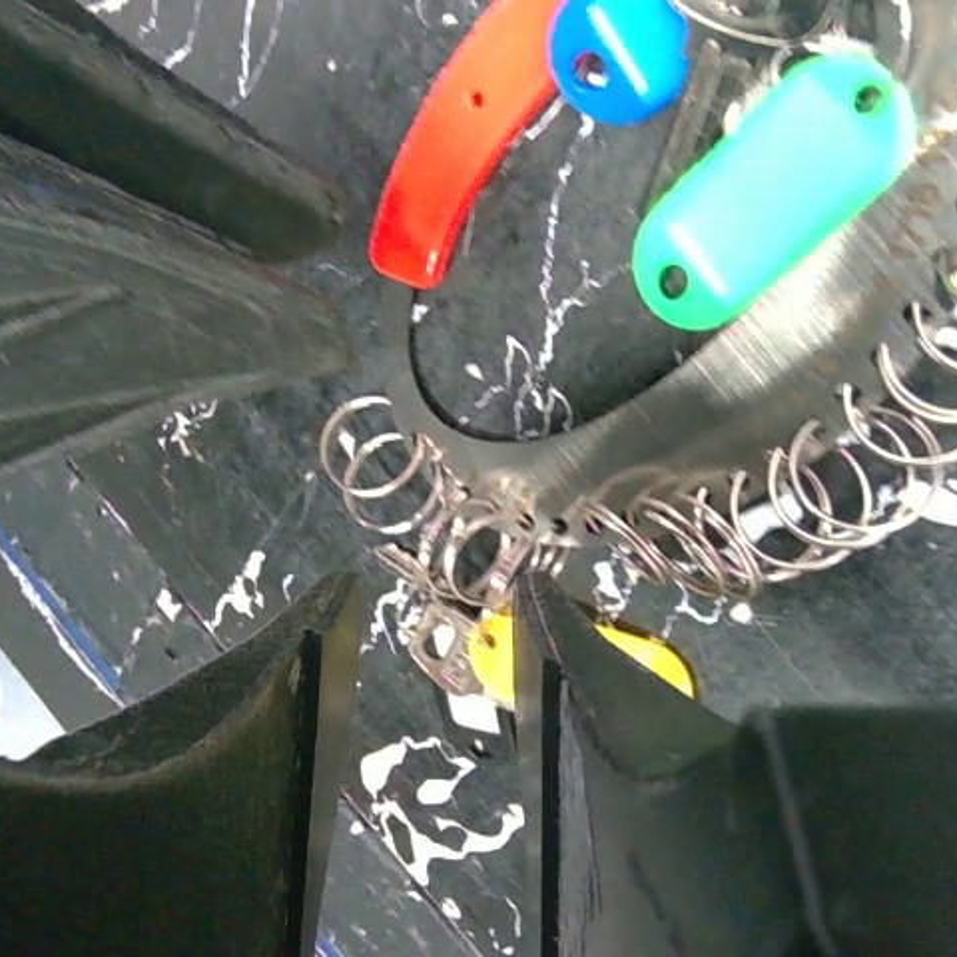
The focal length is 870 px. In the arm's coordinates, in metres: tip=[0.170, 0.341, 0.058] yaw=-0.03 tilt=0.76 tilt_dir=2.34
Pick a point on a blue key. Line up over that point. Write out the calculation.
Blue key: at (625, 80)
Spot straight below the gripper: (547, 510)
Offset right in the picture ~ 0.017 m
Offset up in the picture ~ 0.082 m
Picture right, in the arm's axes = (cos(yaw), sin(yaw)) = (cos(-0.03), sin(-0.03)) = (1.000, -0.030)
Picture up, in the arm's axes = (-sin(yaw), cos(yaw)) = (0.030, 1.000)
Move = offset right * picture right + offset up * picture up = 0.017 * (1.000, -0.030) + 0.082 * (0.030, 1.000) = (0.019, 0.081) m
Goal = tip + move = (0.170, 0.341) + (0.019, 0.081) = (0.189, 0.422) m
Length of the move = sqrt(0.019**2 + 0.081**2) = 0.083 m
Lined up before the move (within 0.02 m)? 0.083 >= 0.02, so no
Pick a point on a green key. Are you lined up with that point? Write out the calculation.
Green key: at (818, 150)
Spot straight below the gripper: (547, 510)
Offset right in the picture ~ 0.047 m
Offset up in the picture ~ 0.071 m
Picture right, in the arm's axes = (cos(yaw), sin(yaw)) = (cos(-0.03), sin(-0.03)) = (1.000, -0.030)
Picture up, in the arm's axes = (-sin(yaw), cos(yaw)) = (0.030, 1.000)
Move = offset right * picture right + offset up * picture up = 0.047 * (1.000, -0.030) + 0.071 * (0.030, 1.000) = (0.049, 0.070) m
Goal = tip + move = (0.170, 0.341) + (0.049, 0.070) = (0.219, 0.411) m
Length of the move = sqrt(0.049**2 + 0.070**2) = 0.085 m
Lined up (within 0.02 m)? 0.085 >= 0.02, so no
